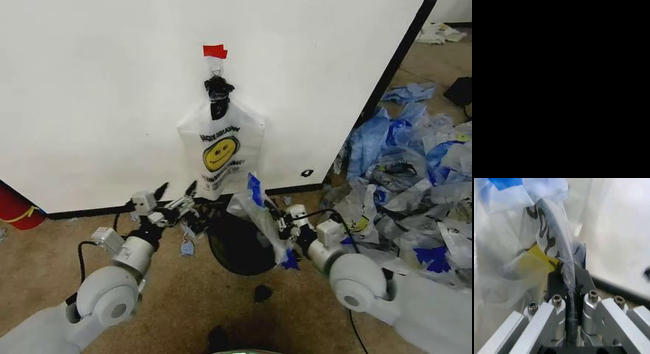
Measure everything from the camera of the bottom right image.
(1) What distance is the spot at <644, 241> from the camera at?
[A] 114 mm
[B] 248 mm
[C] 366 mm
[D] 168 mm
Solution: [C]
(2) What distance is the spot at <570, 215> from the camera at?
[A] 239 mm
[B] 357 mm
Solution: [B]
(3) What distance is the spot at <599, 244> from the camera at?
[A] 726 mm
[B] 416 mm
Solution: [B]
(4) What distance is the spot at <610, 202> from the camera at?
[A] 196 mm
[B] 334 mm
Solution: [B]
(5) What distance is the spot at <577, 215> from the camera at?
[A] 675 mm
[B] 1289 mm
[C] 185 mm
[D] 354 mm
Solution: [D]
